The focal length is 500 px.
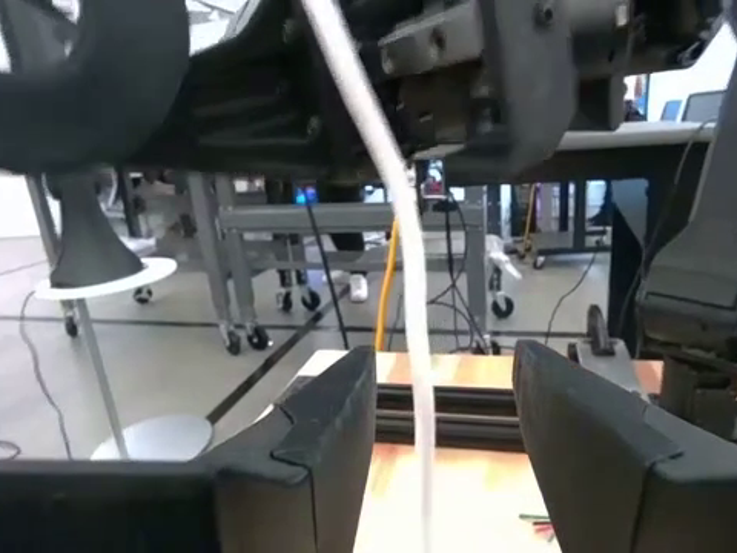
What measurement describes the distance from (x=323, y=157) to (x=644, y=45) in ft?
0.57

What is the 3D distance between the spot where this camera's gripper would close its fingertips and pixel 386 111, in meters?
0.07

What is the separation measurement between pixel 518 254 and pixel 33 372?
287.9 centimetres

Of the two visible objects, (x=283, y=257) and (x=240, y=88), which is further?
(x=283, y=257)

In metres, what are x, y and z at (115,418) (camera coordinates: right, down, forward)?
(-0.825, 0.467, 1.670)

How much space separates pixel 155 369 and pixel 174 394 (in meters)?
0.32

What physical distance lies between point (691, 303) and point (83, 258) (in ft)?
5.14

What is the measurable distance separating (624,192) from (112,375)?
7.572 feet

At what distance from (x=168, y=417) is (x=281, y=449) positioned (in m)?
2.09

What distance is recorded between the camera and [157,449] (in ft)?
5.74

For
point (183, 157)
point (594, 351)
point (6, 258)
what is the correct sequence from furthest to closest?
point (6, 258)
point (594, 351)
point (183, 157)

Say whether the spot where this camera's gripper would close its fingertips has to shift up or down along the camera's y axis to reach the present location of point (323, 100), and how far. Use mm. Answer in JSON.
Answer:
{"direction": "up", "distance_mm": 68}

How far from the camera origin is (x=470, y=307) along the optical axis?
205.4 cm

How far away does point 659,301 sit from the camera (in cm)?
35.7

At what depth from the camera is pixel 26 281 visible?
3876 millimetres

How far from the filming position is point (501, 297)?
2.55 m

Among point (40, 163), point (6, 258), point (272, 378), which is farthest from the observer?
point (6, 258)

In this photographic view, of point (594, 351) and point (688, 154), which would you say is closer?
point (594, 351)

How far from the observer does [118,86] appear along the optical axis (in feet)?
0.38

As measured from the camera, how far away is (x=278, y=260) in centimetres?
258.8

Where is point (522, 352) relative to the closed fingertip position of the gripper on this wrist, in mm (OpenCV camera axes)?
(14, -5, -10)

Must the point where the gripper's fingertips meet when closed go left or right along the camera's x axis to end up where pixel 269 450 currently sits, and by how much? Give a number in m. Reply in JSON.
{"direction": "left", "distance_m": 0.029}

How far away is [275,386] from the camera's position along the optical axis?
213.8 cm

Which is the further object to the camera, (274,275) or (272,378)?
(274,275)

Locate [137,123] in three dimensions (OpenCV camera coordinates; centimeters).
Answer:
(-5.5, -3.6, 12.2)

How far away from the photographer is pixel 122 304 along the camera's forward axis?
3.40 meters

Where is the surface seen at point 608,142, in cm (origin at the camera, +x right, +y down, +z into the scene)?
(33.9, -19.0, 68.0)
